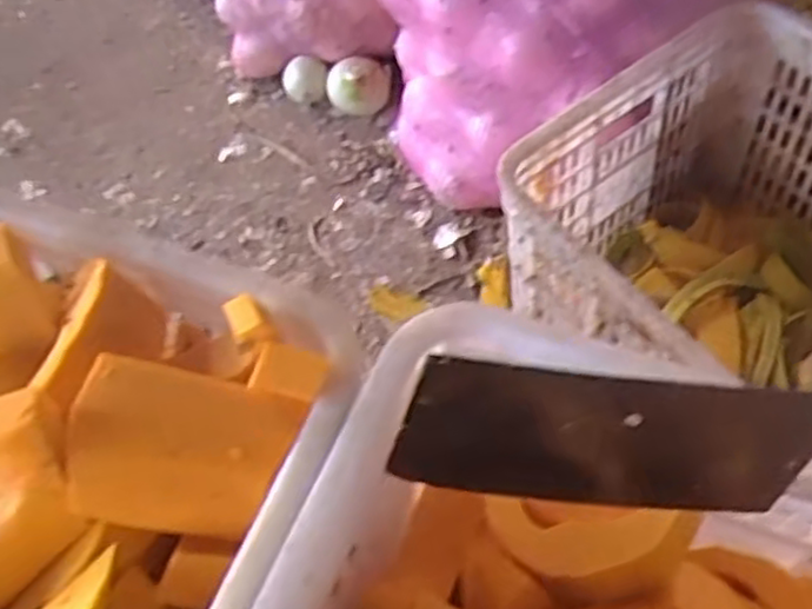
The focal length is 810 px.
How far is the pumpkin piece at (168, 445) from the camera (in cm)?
34.7
